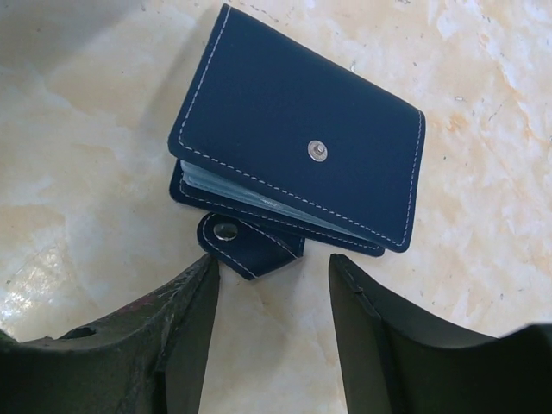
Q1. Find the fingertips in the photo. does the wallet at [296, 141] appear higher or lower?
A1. higher

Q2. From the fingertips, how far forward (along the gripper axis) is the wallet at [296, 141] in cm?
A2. 2.7 centimetres

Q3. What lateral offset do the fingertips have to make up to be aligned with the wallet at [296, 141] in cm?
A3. 0.8 centimetres right

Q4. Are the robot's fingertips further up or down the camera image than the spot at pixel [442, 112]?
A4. down

